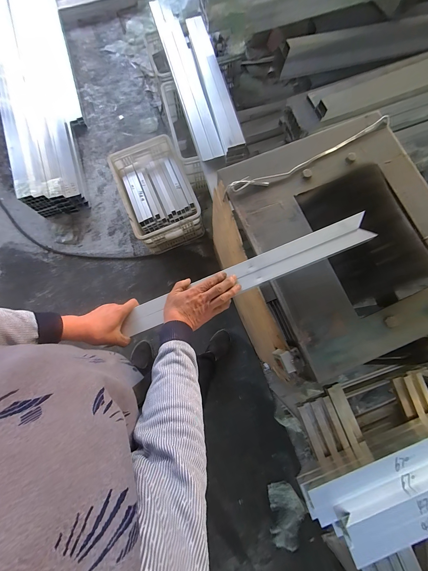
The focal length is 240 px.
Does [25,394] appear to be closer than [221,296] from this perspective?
Yes

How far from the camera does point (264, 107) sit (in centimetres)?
129.6

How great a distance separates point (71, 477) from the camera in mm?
174

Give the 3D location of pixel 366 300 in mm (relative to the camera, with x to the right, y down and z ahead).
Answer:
(365, 37, 569)

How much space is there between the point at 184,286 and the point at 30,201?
1.23 meters

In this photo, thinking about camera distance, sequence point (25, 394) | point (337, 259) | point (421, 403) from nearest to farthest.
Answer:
point (25, 394), point (337, 259), point (421, 403)

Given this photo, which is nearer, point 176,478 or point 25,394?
point 25,394

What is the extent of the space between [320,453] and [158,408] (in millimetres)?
598

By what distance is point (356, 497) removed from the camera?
22.44 inches

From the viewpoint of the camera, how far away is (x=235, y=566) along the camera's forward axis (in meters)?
1.06

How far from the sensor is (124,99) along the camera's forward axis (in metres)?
1.52

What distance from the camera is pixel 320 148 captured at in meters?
0.64

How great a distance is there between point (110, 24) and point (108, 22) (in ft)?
0.05

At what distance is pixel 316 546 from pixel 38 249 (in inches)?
80.66

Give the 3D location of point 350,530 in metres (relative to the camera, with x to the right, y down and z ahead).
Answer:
(0.313, 0.562, 0.546)

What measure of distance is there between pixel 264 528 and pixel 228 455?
0.36 meters

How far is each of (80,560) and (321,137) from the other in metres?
0.83

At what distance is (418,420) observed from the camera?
26.45 inches

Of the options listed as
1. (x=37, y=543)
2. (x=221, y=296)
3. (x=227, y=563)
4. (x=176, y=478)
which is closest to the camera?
(x=37, y=543)

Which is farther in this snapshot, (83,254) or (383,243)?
(83,254)

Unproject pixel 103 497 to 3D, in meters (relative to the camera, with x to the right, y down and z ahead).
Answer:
(-0.082, 0.159, 0.178)

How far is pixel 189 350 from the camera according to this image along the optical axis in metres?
0.45

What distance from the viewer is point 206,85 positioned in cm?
115.3
